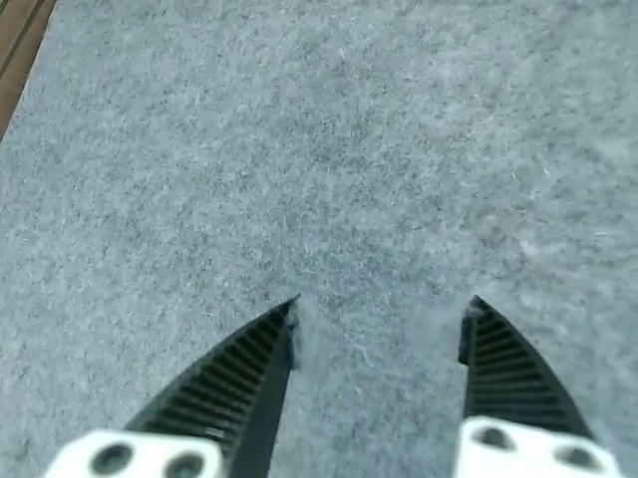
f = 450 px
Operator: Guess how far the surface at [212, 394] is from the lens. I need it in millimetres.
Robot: 93 millimeters.
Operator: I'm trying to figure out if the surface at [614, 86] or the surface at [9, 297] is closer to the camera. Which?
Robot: The surface at [614, 86].
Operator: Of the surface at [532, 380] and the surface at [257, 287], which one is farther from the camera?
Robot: The surface at [257, 287].
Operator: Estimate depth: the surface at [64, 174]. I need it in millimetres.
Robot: 296 millimeters.
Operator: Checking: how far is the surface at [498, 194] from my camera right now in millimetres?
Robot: 151 millimeters.
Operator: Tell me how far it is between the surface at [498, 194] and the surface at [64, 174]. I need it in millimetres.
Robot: 270 millimeters.
